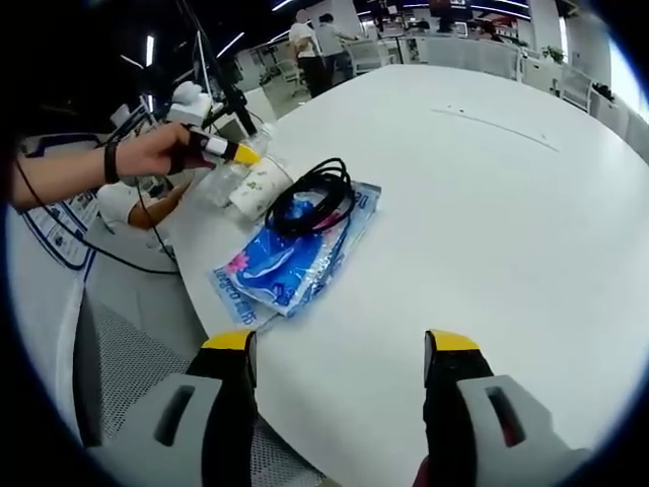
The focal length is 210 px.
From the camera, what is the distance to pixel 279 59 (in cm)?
337.5

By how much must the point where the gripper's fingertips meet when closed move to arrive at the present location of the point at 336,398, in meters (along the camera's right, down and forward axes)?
(-0.010, 0.075, 0.011)

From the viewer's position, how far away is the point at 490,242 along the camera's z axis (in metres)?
0.174

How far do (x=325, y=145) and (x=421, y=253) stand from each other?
28.2 cm

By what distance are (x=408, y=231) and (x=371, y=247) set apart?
0.137 ft

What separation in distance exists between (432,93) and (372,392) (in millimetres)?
636

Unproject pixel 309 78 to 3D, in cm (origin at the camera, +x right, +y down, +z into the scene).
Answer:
(-31.5, -205.0, 218.9)

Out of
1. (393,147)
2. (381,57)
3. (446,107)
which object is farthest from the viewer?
(381,57)

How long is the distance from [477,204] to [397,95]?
1.420 feet

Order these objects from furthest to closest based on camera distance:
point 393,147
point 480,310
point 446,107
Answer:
point 446,107, point 393,147, point 480,310

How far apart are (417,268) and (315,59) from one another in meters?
2.852

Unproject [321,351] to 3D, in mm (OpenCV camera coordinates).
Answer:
(-11, 99, 167)

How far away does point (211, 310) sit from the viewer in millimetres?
227

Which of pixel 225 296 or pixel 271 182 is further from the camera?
pixel 271 182

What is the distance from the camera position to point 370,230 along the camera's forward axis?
0.229 m

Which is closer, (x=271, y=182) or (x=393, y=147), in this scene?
(x=271, y=182)

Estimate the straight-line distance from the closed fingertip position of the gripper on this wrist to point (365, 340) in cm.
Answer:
4.9

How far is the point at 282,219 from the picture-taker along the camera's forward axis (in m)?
0.229

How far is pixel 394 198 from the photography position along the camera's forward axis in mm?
246

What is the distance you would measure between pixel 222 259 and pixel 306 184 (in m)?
0.159

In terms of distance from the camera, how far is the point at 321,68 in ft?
6.788

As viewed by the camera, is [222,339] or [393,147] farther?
[393,147]

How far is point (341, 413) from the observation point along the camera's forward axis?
12.8 cm

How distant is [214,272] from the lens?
0.750ft

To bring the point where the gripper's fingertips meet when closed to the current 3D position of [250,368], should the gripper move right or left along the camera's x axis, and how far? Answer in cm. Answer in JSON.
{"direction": "left", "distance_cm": 4.9}

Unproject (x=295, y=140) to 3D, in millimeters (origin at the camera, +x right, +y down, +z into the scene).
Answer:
(-86, -216, 437)

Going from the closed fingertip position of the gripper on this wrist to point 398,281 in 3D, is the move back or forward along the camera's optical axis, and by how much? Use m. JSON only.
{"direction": "forward", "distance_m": 0.058}
